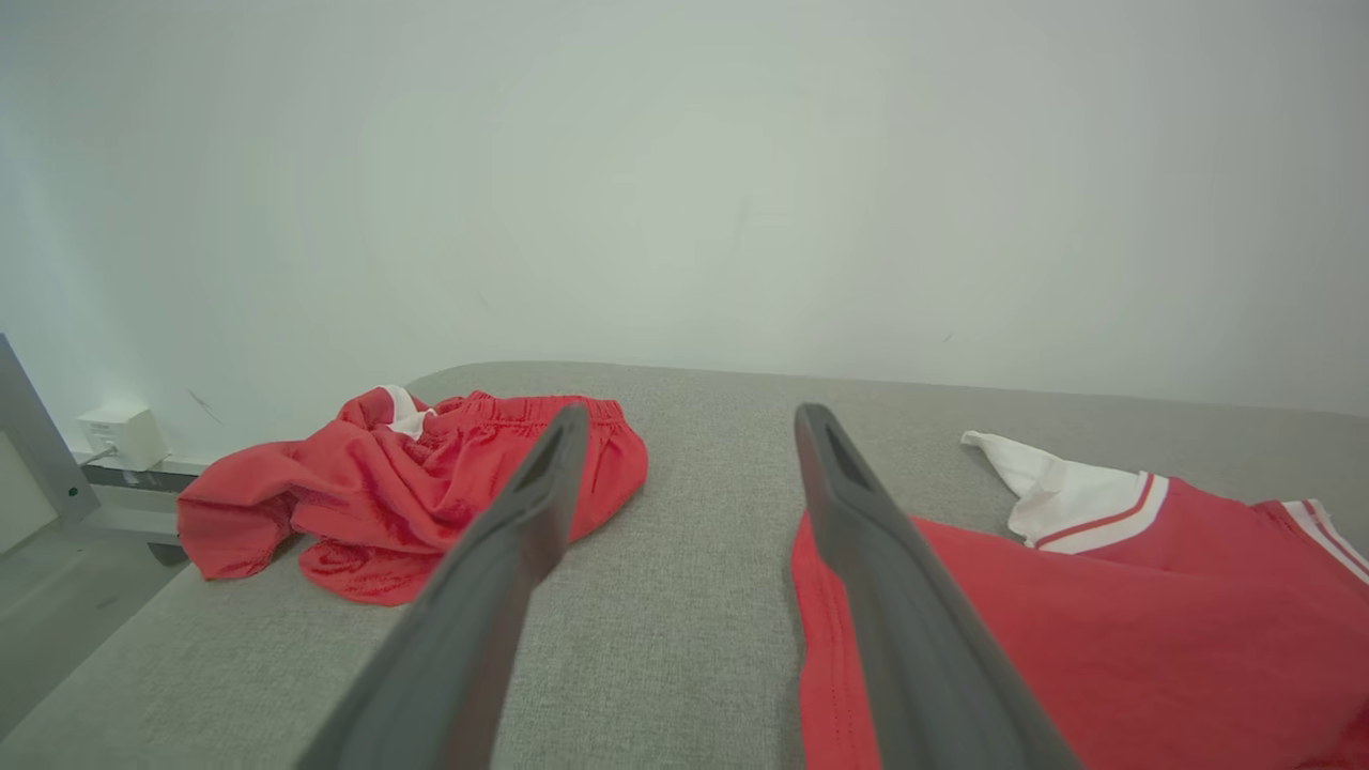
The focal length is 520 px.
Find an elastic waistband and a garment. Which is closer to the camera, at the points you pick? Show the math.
Elastic waistband: pixel (529, 410), depth ≈ 28.9 cm
Garment: pixel (387, 482), depth ≈ 26.0 cm
Depths: 26.0 < 28.9
Answer: garment
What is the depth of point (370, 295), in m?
0.66
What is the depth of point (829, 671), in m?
0.21
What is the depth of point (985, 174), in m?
0.56
